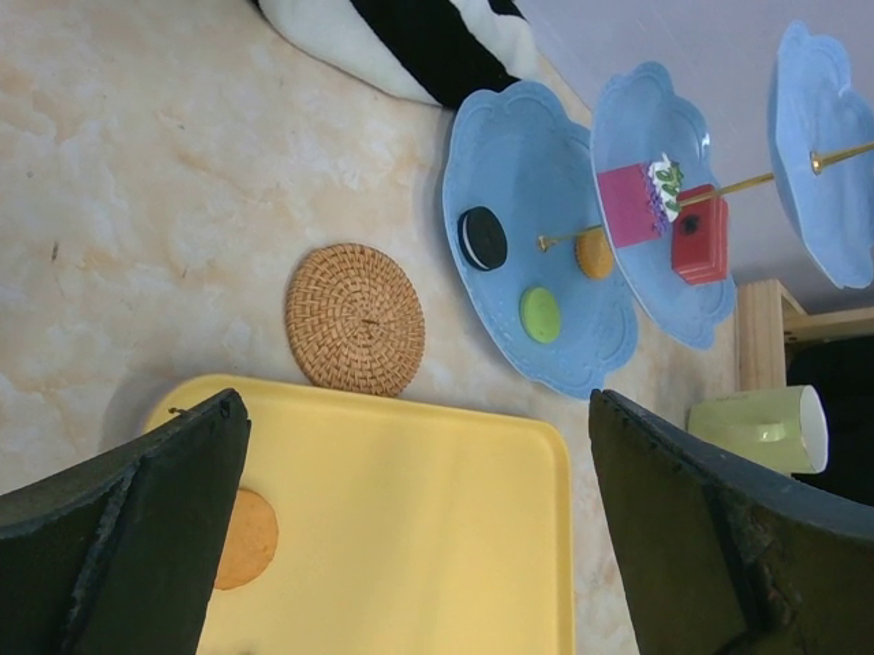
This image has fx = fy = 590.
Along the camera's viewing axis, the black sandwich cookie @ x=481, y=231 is 16.7 inches out.
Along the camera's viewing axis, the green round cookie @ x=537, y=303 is 18.2 inches out.
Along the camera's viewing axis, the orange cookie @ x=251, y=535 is 10.7 inches out.
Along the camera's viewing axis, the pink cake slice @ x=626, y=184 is 13.4 inches out.
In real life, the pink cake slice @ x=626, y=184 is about 1.8 inches long.
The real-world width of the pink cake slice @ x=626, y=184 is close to 1.1 inches.
